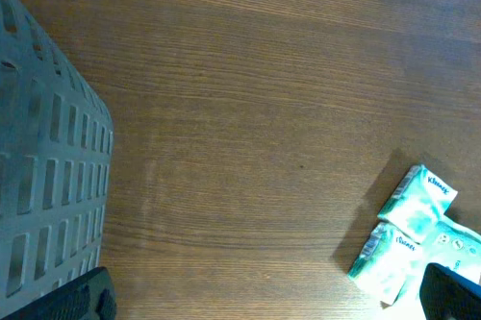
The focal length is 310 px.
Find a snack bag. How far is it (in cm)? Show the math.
Pixel: (423, 196)
Opposite edges: (400, 228), (437, 177)
Size in the image = √((437 - 400)² + (228 - 177)²) = 63 px
Actual size ≈ 7.1 cm
Distance = focal length · actual size / size in the image = 310 · 7.1 / 63 = 34.9 cm
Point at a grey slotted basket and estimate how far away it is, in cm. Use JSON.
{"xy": [36, 123], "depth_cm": 14.8}
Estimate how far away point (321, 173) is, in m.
0.361
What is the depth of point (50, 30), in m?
0.322
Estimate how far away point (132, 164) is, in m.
0.330
